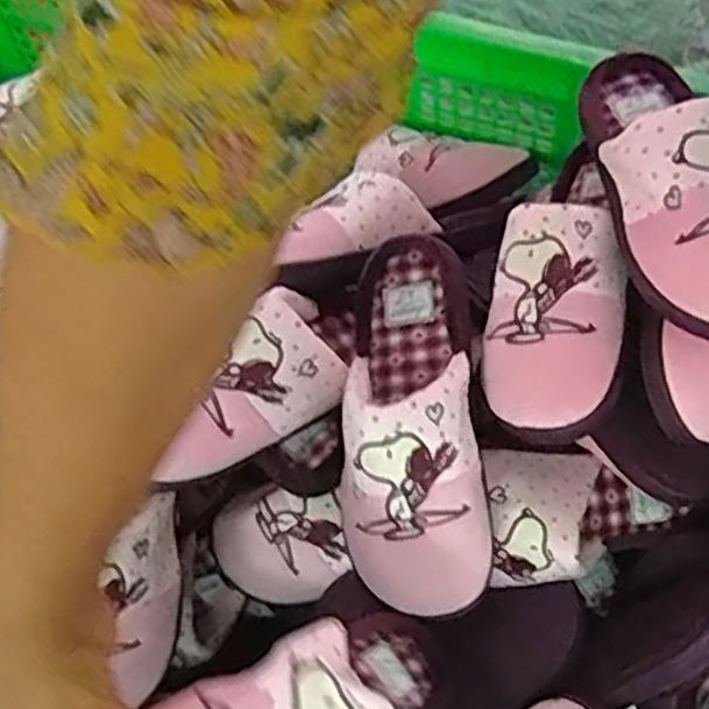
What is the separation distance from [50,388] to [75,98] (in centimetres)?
9.1

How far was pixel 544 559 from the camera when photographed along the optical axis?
49.9cm

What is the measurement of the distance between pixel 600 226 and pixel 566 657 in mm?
284

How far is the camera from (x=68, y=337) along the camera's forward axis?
0.267 metres

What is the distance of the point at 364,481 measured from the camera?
1.552ft

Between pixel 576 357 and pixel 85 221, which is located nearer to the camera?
pixel 85 221

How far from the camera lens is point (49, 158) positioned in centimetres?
25.6

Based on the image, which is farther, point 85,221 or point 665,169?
point 665,169

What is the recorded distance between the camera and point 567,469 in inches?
20.91

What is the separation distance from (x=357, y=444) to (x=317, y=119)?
237mm

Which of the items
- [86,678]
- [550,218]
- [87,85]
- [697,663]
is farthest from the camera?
[550,218]

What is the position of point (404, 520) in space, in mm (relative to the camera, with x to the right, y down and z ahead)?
(31, 101, 470)

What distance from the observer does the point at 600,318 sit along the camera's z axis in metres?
0.472

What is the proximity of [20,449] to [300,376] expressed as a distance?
24.8 cm

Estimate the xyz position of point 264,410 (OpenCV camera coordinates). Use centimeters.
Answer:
(-5.6, 3.7, 50.8)

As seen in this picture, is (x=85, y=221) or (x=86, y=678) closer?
(x=85, y=221)

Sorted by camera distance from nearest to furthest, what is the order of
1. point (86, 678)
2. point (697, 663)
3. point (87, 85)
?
point (87, 85) < point (86, 678) < point (697, 663)

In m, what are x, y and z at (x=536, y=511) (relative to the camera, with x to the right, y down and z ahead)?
(0.120, 0.103, 0.505)

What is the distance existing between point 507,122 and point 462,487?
336 millimetres

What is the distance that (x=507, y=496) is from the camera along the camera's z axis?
0.512 m

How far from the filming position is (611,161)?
49.0cm

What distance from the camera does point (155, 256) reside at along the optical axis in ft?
0.872

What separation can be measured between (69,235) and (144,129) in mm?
41
